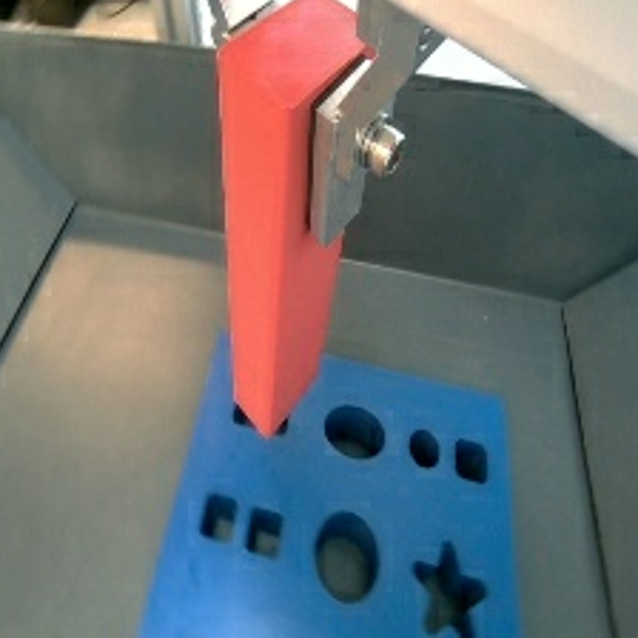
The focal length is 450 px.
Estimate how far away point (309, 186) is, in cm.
12.7
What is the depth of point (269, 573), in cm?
28.8
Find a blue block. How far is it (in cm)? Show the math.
Pixel: (394, 485)
Edges: (180, 487), (508, 487)
Apparent span = 508 − 180 = 328 px
Actual span ≈ 23.0 cm
Distance = focal length × actual span ÷ apparent span = 450 × 23.0 ÷ 328 = 31.6 cm
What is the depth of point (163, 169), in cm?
47.1
